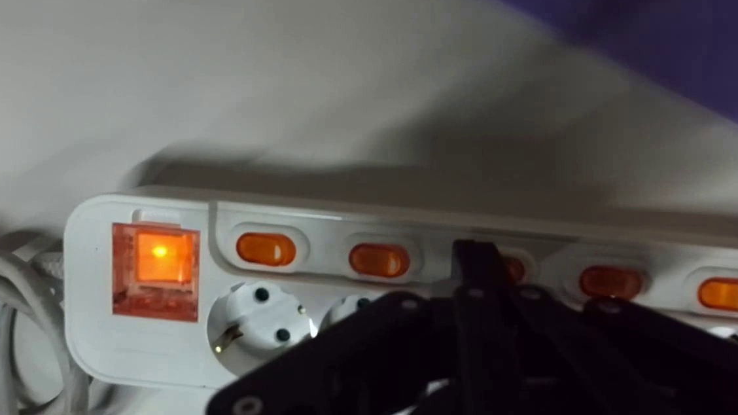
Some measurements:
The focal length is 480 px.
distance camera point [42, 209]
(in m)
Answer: About 0.223 m from the camera.
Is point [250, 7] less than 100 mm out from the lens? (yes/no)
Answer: No
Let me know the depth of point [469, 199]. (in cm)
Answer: Roughly 20.6 cm.
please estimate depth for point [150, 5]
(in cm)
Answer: Estimated at 20.7 cm.
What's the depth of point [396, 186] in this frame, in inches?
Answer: That's 8.2 in.
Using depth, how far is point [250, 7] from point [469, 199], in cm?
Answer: approx 12.2 cm
